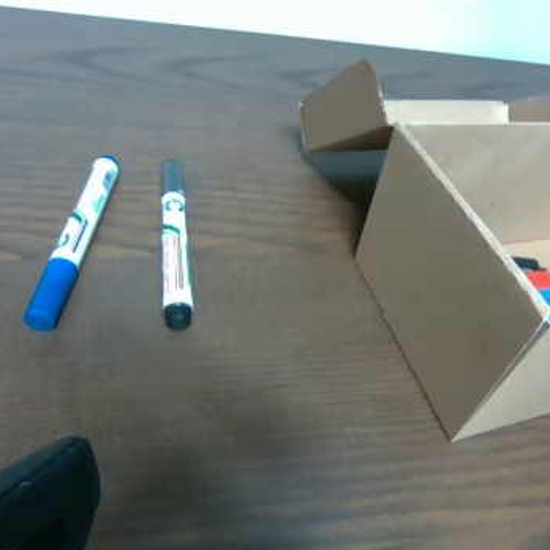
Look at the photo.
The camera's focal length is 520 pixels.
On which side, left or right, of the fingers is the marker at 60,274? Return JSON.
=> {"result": "left"}
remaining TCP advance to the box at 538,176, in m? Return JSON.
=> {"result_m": 0.260}
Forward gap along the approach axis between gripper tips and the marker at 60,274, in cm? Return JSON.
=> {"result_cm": 17.0}
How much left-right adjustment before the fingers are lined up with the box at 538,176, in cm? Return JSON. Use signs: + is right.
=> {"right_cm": 13.6}
